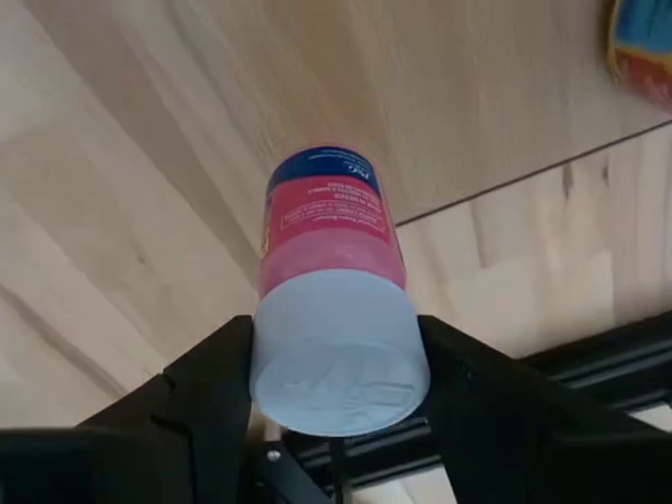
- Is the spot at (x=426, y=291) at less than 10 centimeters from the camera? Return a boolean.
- False
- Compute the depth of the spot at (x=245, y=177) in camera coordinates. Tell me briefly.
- About 21.8 centimeters.
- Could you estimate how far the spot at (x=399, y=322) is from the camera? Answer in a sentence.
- I'd say 9.2 centimeters.
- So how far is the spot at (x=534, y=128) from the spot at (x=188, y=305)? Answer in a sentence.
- My estimate is 19.6 centimeters.
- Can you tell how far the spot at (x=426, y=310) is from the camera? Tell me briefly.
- Around 27.8 centimeters.
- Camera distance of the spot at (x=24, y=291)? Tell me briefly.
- Close to 24.1 centimeters.
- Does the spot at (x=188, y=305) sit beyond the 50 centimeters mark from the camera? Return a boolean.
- False
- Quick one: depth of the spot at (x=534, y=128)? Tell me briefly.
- Depth: 17.9 centimeters.
